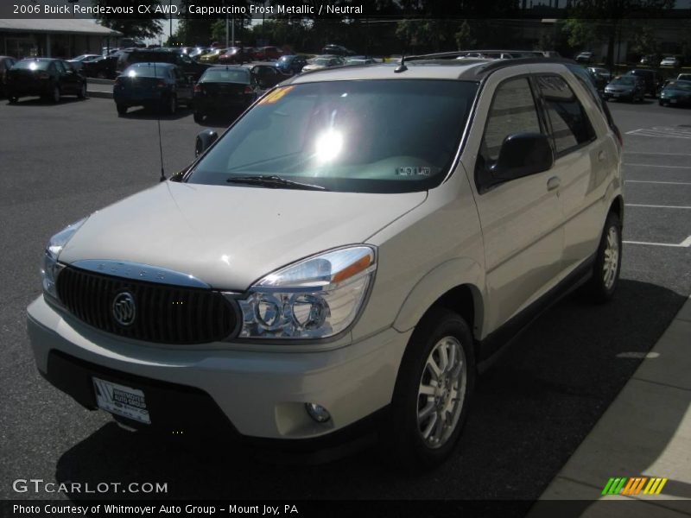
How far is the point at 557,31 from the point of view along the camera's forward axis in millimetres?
65750

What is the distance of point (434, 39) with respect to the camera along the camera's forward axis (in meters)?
62.1

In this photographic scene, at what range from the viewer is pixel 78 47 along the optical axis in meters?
64.2

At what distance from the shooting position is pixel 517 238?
419 centimetres

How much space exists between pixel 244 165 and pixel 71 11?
71172mm

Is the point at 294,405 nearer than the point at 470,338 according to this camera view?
Yes

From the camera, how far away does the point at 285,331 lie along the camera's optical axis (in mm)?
2975

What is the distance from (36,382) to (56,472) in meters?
1.07

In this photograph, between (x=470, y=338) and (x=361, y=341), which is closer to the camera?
(x=361, y=341)

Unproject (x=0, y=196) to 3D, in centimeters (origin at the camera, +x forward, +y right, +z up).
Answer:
(1070, -468, 85)

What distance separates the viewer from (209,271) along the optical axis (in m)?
3.06

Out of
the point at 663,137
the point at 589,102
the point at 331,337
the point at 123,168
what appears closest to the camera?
the point at 331,337

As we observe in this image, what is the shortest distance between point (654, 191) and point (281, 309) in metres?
10.3

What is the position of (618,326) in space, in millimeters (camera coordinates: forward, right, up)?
(5648, 1956, -485)

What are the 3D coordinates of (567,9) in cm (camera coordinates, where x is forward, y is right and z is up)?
(7250, 2034, 2296)

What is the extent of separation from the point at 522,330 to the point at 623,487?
119 cm

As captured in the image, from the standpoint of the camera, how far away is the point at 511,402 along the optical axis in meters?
4.37

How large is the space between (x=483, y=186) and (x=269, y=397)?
5.42 feet

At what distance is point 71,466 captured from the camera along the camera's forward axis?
3.65 m

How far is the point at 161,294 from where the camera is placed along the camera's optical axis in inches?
122

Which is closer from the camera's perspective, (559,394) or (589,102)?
(559,394)

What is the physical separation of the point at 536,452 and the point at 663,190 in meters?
9.37

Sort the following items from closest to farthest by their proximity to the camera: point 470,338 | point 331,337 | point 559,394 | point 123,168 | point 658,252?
point 331,337
point 470,338
point 559,394
point 658,252
point 123,168
